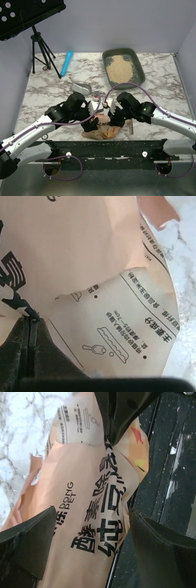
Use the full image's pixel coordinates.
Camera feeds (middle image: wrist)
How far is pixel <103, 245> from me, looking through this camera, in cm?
16.5 centimeters
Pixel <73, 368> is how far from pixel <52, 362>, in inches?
0.3 inches
